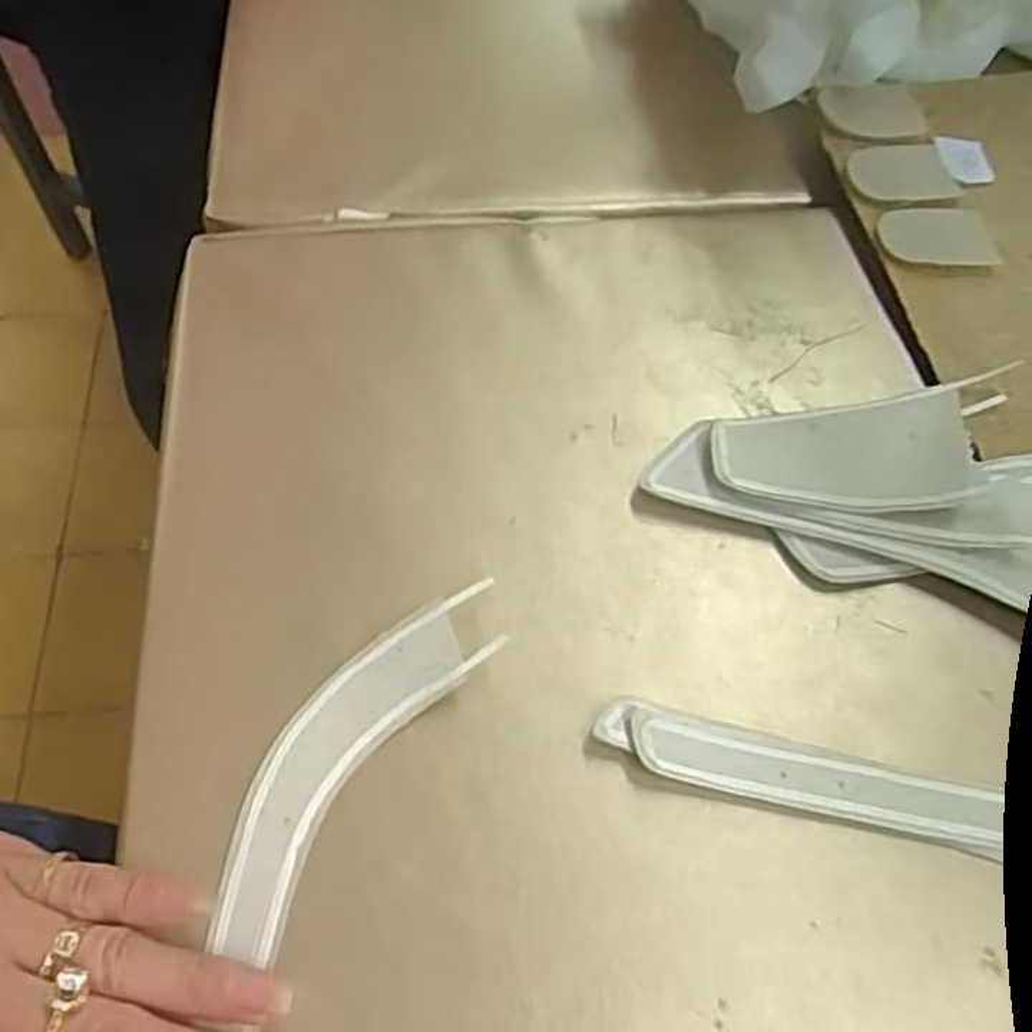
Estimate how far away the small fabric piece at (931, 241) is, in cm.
37.4
